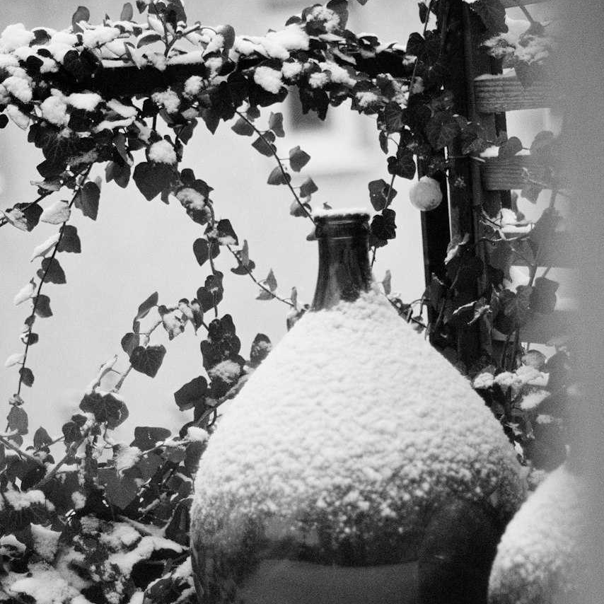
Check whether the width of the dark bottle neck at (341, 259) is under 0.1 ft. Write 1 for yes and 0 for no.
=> 0
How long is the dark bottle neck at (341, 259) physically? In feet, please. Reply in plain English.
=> It measures roughly 0.3 ft.
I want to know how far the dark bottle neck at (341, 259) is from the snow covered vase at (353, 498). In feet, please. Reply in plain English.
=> Straight line: 0.9 ft.
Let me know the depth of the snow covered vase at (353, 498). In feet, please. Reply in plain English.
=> Around 5.1 ft.
